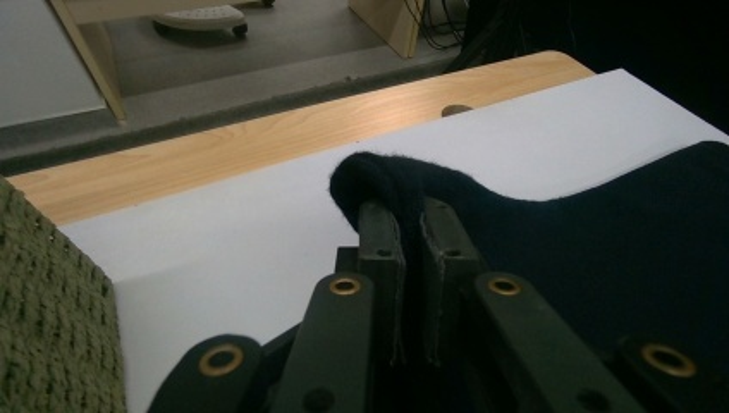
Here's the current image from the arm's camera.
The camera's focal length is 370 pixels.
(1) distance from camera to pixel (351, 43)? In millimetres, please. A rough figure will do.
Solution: 1735
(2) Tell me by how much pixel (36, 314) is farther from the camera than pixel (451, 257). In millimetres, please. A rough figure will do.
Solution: 81
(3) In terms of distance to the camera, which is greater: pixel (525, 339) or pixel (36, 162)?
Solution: pixel (36, 162)
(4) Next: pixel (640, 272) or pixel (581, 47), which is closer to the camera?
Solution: pixel (640, 272)
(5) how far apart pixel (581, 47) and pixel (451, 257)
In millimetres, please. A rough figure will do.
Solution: 1298
